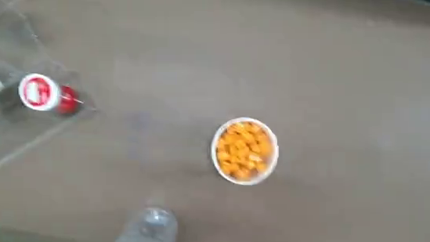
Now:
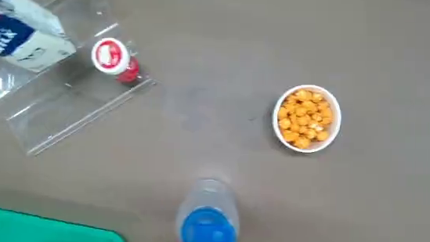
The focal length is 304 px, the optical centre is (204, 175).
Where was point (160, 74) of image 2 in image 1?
[99, 102]
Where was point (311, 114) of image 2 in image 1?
[250, 146]
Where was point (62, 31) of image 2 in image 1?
out of view
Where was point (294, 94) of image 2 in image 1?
[233, 126]
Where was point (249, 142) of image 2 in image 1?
[192, 170]
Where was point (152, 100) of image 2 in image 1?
[92, 128]
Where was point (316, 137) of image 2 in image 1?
[255, 168]
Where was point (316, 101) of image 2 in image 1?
[255, 133]
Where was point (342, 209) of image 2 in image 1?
[284, 232]
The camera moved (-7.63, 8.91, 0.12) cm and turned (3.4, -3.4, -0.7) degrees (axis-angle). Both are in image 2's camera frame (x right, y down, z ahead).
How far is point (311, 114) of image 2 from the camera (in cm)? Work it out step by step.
In image 1: (250, 146)
Lens distortion: small
Corrected for the turn = (250, 146) rotated by (-3.4, 3.4, 0.7) degrees = (269, 165)
Parallax in y = 165 − 114 = 51 px
Pixels from centre = 165 − 175 = -10 px
Depth = (focal length × move down − pixels from centre × move ahead) / parallax = (304 × 8.91 − (-10) × 0.12) / 51 = (2708.64 − (-1.2)) / 51 = 2709.84 / 51 = 53.1 cm
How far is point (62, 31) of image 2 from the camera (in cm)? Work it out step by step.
In image 1: out of view, so can't triangulate
Estimated depth ≈ 49.0 cm
